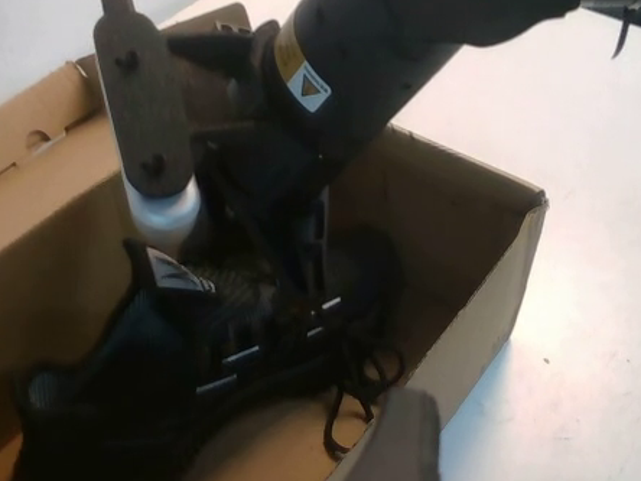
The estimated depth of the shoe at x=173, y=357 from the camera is 452 millimetres.
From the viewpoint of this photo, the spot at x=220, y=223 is 418 millimetres away.
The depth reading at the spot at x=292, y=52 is 342 millimetres.
